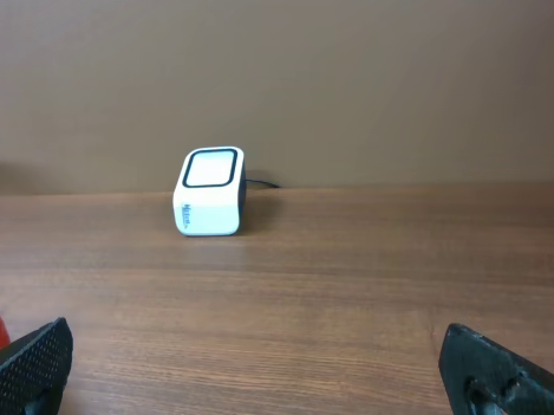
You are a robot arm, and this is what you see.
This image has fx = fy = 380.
**from the fingertips, is the white barcode scanner at x=210, y=186 under 9 in away
Reply YES or NO.**
NO.

